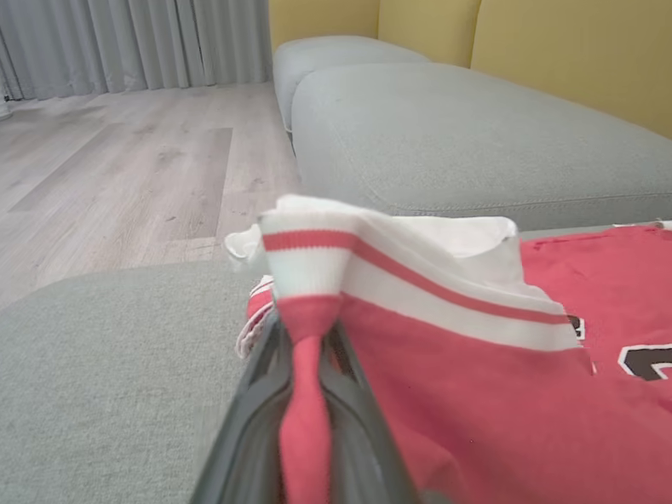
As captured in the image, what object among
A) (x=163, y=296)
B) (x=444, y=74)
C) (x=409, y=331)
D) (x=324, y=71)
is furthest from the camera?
(x=324, y=71)

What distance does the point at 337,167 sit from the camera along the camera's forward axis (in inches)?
27.75

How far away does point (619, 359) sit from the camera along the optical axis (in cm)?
21.9

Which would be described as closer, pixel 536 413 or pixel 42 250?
pixel 536 413

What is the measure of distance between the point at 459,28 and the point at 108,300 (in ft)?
5.223

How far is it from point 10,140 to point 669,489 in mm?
2766

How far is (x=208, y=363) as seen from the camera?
0.755ft

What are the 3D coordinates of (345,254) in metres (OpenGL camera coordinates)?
(0.002, -0.001, -0.092)

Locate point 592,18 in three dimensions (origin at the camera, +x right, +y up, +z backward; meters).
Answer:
(0.543, 0.496, -0.946)

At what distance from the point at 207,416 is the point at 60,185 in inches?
65.80

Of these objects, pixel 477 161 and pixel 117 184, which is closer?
pixel 477 161

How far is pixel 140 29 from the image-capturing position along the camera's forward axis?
3.032 m

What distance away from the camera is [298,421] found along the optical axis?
7.0cm

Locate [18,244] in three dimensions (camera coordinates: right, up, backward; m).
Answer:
(-0.909, 0.025, -1.113)

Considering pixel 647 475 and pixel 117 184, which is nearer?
pixel 647 475

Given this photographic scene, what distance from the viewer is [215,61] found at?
3236mm

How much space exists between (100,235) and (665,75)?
1.340 meters

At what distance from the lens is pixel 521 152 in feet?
1.966

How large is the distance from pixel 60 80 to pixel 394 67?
2.990 metres

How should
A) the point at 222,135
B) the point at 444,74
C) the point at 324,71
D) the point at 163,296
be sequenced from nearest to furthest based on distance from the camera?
the point at 163,296 < the point at 444,74 < the point at 324,71 < the point at 222,135

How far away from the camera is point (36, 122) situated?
2416mm

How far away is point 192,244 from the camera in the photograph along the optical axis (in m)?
1.108

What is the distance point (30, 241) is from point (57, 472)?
1.228 metres
